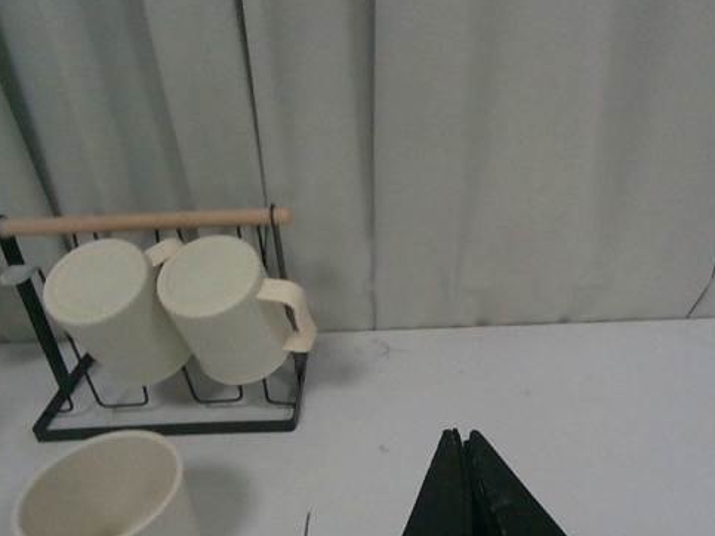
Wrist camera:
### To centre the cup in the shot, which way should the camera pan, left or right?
left

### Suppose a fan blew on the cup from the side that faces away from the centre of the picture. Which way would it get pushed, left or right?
right

